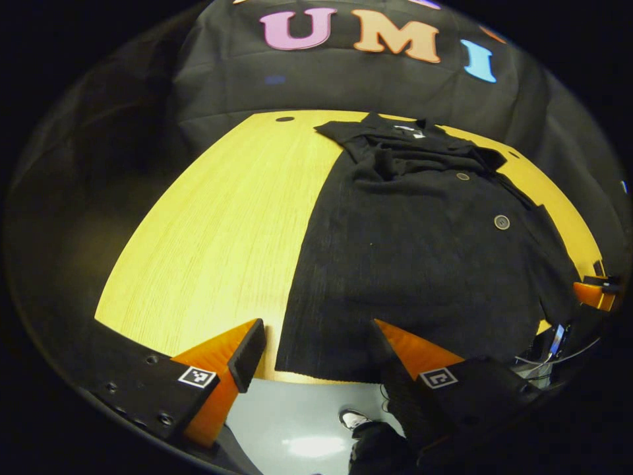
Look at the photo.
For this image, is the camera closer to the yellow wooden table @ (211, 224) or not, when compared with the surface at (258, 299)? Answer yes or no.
no
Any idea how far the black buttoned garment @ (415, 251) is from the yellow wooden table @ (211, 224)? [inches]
8.2 in or so.
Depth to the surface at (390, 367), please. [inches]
3.3 in from the camera.
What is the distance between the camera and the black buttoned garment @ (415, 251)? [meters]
About 0.170 m from the camera.
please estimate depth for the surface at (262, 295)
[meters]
Roughly 0.154 m.
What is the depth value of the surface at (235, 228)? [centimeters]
About 20.4 cm from the camera.
